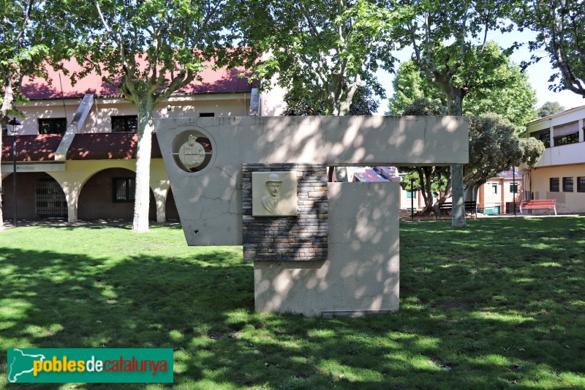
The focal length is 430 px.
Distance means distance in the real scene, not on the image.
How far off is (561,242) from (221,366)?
362 inches

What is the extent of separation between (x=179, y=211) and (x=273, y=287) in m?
1.76

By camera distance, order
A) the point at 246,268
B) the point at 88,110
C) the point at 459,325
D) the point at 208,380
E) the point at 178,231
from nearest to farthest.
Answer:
the point at 208,380, the point at 459,325, the point at 246,268, the point at 178,231, the point at 88,110

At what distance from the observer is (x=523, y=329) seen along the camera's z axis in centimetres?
549

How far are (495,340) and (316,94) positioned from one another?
16.2m

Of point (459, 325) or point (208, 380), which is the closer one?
point (208, 380)

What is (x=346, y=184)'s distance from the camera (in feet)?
20.5

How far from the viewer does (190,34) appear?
16.9 metres

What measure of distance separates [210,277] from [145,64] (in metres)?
18.8

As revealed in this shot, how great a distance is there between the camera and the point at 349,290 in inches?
248

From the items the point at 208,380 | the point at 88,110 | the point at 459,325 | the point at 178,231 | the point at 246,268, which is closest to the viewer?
the point at 208,380

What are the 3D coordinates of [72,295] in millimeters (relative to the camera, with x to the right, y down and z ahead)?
(-3802, 1728, 7426)

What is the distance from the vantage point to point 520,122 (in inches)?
1266

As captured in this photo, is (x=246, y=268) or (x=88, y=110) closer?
(x=246, y=268)

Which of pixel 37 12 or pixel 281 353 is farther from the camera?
pixel 37 12

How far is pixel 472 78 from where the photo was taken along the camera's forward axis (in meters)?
16.3

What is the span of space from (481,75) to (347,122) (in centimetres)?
1260

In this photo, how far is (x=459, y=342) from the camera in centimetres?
519

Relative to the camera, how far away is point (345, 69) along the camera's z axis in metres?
17.3

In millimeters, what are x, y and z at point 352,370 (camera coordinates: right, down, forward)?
(629, 1831, 4492)

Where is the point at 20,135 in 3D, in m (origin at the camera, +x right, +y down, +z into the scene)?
(-14.21, -3.13, 22.47)

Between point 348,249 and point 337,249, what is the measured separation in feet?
0.53

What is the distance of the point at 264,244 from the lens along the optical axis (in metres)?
6.12
